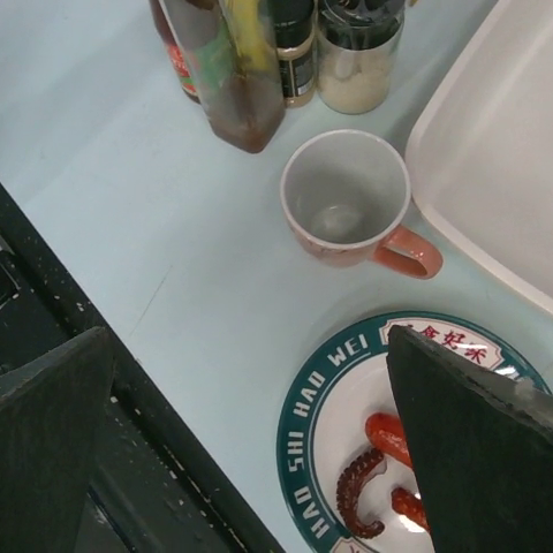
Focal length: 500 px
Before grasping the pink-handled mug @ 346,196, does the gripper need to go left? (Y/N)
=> N.
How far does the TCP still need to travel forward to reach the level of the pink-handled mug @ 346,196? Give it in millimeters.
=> 213 mm.
